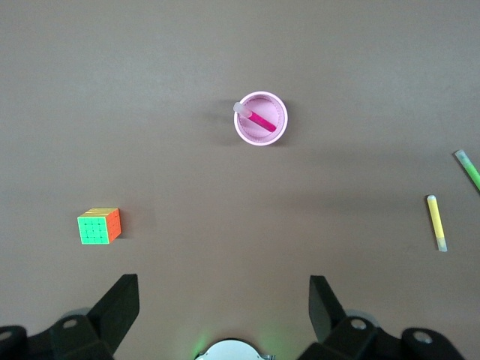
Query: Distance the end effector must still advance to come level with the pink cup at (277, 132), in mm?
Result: 360 mm or so.
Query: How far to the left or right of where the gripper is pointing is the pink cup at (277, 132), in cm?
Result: 7.3 cm to the right, approximately.
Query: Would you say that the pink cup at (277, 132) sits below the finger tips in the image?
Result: No.
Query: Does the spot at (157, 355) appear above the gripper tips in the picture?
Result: No.
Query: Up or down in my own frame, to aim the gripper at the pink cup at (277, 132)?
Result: It's up in the gripper's frame.
